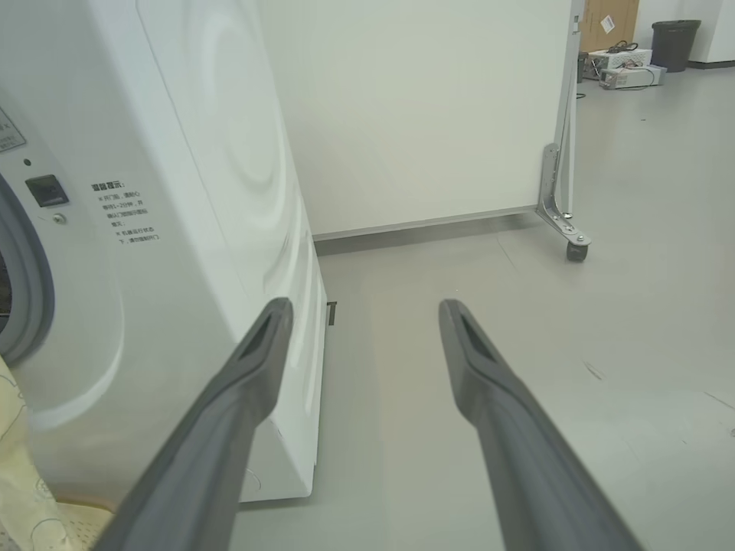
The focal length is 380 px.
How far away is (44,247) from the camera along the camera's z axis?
10.78 inches

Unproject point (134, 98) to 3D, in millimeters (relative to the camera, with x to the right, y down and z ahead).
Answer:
(-136, -103, 217)

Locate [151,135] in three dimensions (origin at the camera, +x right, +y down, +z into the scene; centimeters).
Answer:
(-13.4, -8.6, 23.0)

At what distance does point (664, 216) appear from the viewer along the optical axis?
41.59 inches

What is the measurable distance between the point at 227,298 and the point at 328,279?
71.2cm

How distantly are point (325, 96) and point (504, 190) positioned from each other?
19.76 inches

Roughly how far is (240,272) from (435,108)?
71.6 centimetres

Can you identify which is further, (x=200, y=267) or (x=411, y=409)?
(x=411, y=409)

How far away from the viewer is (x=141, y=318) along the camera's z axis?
292mm

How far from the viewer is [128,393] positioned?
338mm

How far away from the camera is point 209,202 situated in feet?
0.978

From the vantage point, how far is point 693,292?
0.770 m

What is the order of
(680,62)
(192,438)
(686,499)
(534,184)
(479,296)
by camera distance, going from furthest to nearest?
(680,62) > (534,184) > (479,296) > (686,499) > (192,438)

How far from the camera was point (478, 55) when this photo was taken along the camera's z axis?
842mm

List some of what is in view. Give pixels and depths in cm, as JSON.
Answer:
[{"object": "white partition board", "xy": [413, 99], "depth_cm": 87.5}, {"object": "dark waste bin", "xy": [675, 34], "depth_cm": 266.6}, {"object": "washing machine", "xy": [207, 154], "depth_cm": 30.9}, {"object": "small wheel", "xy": [577, 251], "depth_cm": 89.8}]

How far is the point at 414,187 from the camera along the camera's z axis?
0.981 m

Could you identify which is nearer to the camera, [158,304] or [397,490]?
[158,304]

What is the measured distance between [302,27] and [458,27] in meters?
0.318
